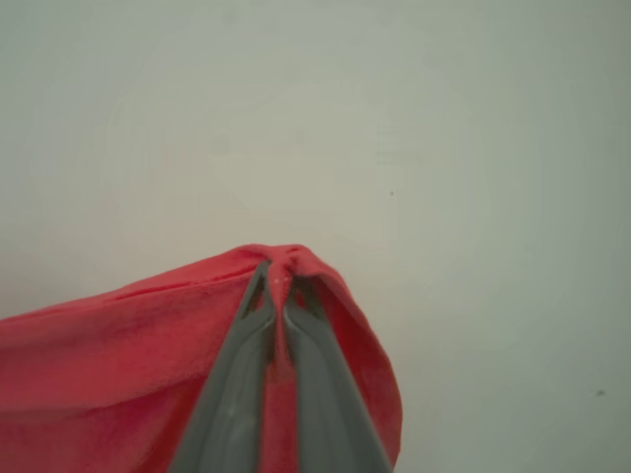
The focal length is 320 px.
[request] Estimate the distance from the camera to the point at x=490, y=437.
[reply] 15.3 in
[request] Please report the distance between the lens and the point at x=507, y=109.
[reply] 12.5 in
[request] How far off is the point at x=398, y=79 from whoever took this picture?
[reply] 13.0 in
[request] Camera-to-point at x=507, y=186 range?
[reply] 13.0 in
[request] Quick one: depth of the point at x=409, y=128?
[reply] 13.1 in
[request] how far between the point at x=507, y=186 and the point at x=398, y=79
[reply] 5.9 in
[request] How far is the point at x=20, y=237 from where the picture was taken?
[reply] 16.6 in
